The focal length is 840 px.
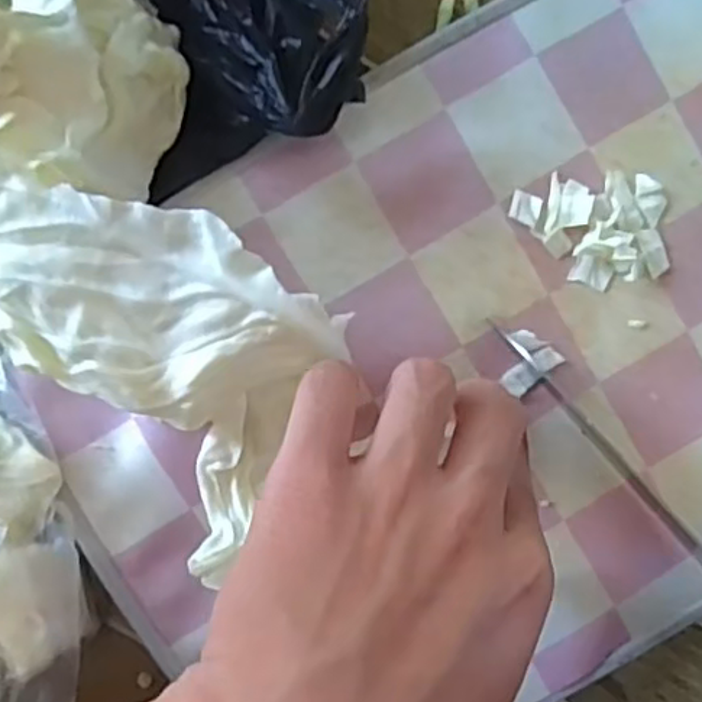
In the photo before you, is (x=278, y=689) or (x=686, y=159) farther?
(x=686, y=159)

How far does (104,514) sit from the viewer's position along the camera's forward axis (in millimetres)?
285

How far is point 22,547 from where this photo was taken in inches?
10.45

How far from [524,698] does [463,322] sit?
136mm

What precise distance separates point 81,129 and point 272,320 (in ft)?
0.241

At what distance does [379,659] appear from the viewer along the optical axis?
0.171 meters

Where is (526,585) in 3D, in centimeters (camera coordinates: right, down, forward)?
(4.4, 5.8, 19.8)

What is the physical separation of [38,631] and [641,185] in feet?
0.800

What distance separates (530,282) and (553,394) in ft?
0.132

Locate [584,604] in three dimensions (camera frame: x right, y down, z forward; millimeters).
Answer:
(84, 91, 285)

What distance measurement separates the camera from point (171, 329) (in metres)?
0.257

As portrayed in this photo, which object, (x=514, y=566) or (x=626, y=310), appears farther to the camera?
(x=626, y=310)

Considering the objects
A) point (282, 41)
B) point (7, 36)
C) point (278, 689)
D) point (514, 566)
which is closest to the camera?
point (278, 689)

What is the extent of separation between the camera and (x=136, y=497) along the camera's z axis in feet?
0.931

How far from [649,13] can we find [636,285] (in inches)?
3.68

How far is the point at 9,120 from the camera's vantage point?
24.4 centimetres

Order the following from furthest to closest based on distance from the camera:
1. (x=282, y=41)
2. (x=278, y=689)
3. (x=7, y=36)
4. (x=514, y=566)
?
(x=282, y=41)
(x=7, y=36)
(x=514, y=566)
(x=278, y=689)

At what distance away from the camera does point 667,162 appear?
0.289 m

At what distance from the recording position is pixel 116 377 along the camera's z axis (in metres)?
0.253

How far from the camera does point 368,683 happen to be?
168 millimetres

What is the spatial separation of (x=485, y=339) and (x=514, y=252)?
0.105 ft

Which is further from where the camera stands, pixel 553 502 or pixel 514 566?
pixel 553 502

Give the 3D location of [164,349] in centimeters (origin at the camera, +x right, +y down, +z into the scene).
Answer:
(-5.4, 0.1, 25.6)
